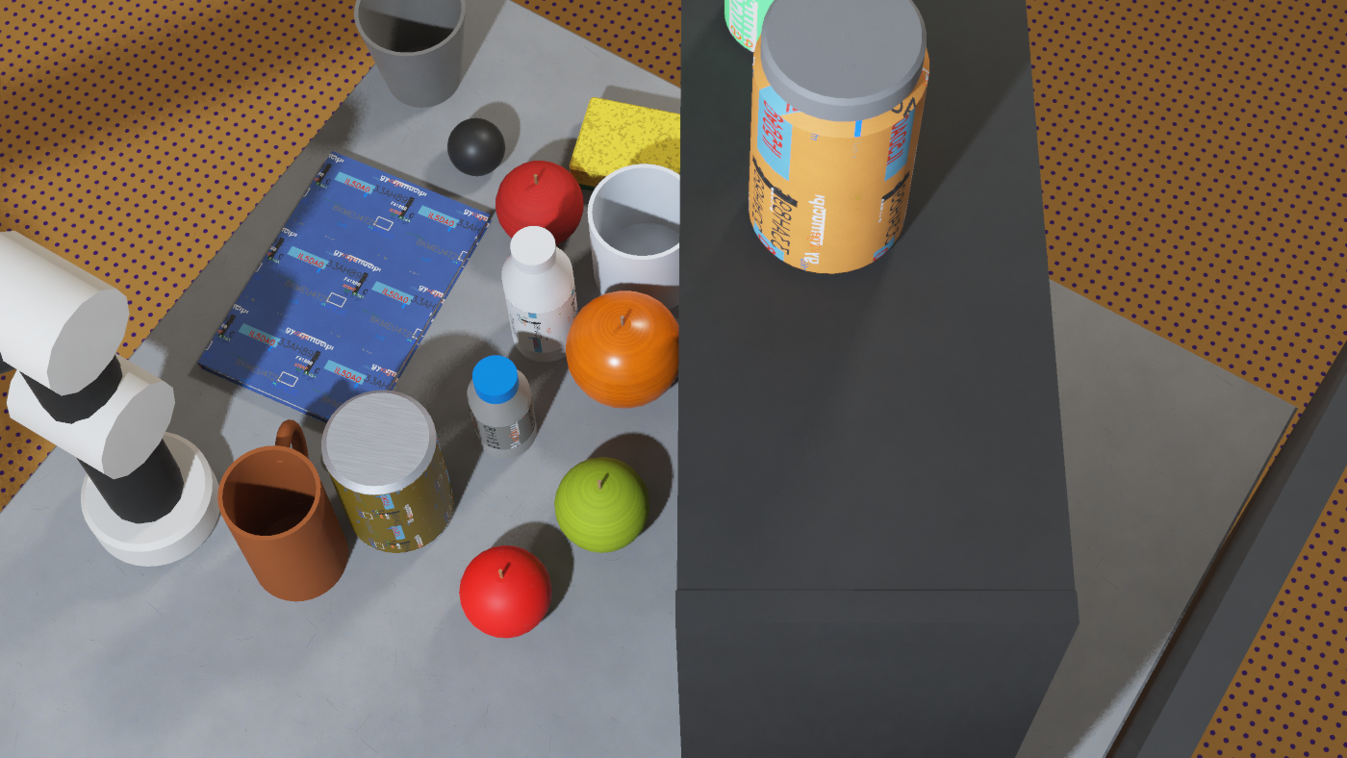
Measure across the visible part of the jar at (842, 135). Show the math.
True span ≈ 6.7 cm
Endpoints: (750, 132), (918, 138)
Span in the image = √((918 − 750)² + (138 − 132)²) = 168 px
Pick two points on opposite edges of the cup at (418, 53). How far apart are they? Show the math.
True span ≈ 6.8 cm
Endpoints: (370, 53), (462, 53)
Span in the image = 462 − 370 = 92 px
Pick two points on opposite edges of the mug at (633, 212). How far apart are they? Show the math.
True span ≈ 8.9 cm
Endpoints: (633, 290), (634, 164)
Span in the image = √((634 − 633)² + (290 − 164)²) = 126 px
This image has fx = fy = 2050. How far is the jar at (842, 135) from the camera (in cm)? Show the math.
Depth = focal length × true span / span in the image = 2050 × 6.7 / 168 = 81.8 cm
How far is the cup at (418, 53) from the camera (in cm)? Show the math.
Depth = focal length × true span / span in the image = 2050 × 6.8 / 92 = 151.5 cm
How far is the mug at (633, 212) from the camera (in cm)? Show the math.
Depth = focal length × true span / span in the image = 2050 × 8.9 / 126 = 144.8 cm
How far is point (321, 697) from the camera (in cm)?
135.5
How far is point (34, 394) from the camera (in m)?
1.239
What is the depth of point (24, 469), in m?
2.335
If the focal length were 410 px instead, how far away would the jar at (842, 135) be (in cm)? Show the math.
Depth = focal length × true span / span in the image = 410 × 6.7 / 168 = 16.4 cm
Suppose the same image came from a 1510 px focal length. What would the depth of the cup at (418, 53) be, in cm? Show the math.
Depth = focal length × true span / span in the image = 1510 × 6.8 / 92 = 111.6 cm
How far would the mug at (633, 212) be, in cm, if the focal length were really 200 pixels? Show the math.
Depth = focal length × true span / span in the image = 200 × 8.9 / 126 = 14.1 cm
